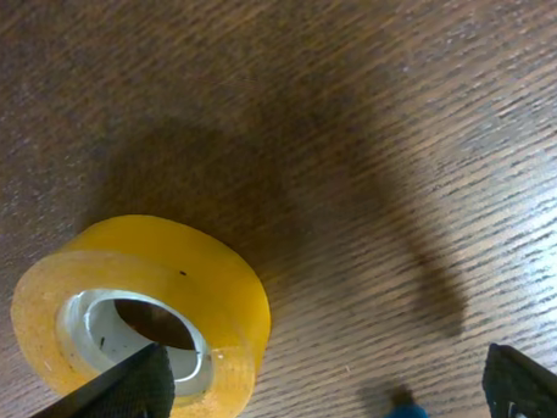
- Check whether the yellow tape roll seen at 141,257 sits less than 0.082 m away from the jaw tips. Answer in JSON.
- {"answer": true}
